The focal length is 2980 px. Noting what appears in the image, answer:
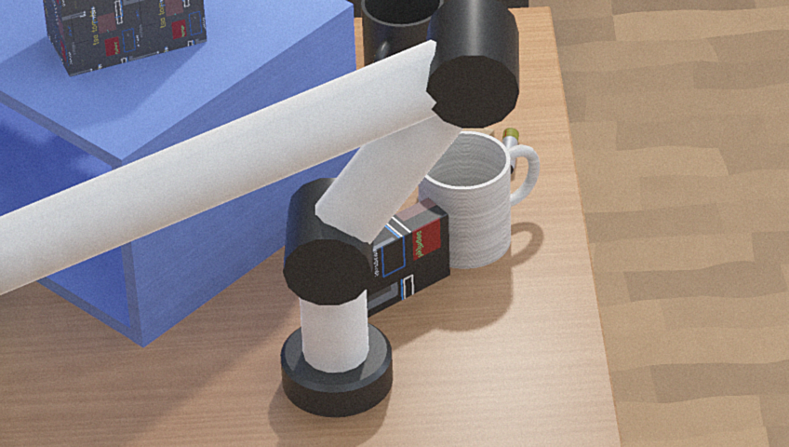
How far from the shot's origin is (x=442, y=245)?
245.8 centimetres

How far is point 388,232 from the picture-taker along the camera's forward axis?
2425 millimetres

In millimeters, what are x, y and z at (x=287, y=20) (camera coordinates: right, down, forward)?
(-87, -166, 2438)

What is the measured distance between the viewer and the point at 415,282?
246.1 cm

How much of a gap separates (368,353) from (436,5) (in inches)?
15.99

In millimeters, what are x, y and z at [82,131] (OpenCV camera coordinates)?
(-244, -72, 2332)

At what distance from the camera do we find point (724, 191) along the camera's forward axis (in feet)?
11.831

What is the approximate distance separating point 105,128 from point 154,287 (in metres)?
0.148

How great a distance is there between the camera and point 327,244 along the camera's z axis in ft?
7.375

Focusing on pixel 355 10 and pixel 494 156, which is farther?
pixel 355 10

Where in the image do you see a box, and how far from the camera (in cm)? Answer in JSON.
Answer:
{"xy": [408, 255], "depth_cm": 243.8}

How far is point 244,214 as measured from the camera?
2458mm

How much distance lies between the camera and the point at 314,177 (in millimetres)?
2514

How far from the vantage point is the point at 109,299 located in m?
2.456

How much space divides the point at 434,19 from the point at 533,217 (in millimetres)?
389

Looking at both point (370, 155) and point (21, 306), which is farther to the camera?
point (21, 306)

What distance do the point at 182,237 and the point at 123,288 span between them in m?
0.091
